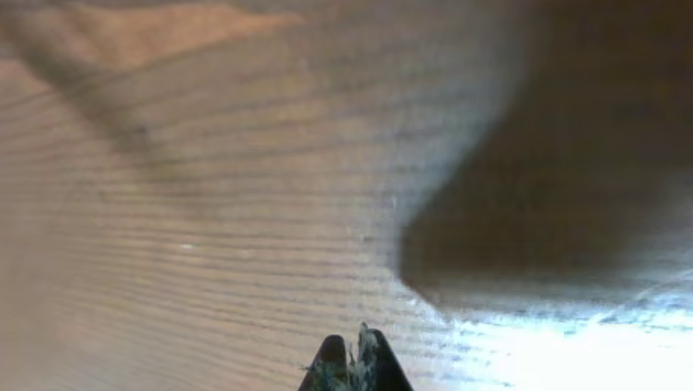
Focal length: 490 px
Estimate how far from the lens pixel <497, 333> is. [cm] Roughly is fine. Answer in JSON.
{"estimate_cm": 10}
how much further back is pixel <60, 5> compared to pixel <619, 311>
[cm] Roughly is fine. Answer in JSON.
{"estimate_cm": 5}
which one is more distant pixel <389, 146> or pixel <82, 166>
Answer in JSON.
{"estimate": "pixel <82, 166>"}
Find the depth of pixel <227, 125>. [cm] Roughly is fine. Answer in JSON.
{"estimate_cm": 12}
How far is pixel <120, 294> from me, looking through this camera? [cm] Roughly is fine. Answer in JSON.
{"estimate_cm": 18}
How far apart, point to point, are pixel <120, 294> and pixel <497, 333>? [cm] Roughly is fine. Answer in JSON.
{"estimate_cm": 14}
